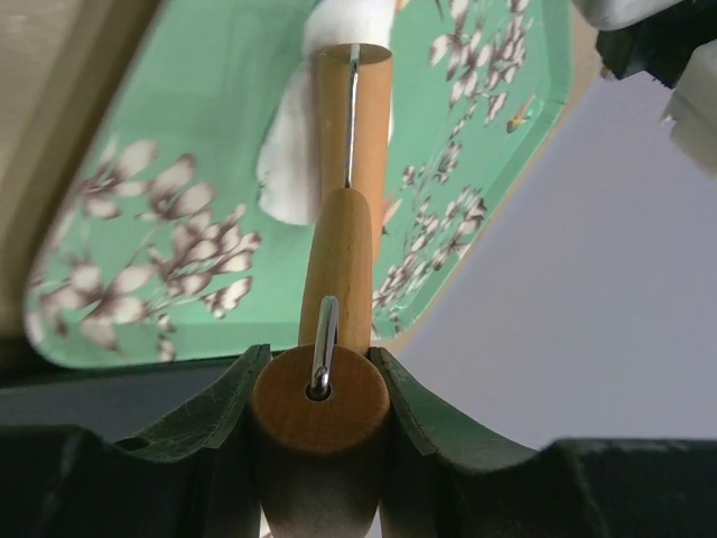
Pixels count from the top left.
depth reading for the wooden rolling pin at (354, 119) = 8 inches
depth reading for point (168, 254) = 8 inches
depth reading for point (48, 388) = 7 inches
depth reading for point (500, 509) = 2 inches
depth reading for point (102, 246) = 7 inches
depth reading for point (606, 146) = 25 inches
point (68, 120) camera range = 6 inches
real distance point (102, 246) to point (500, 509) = 7 inches
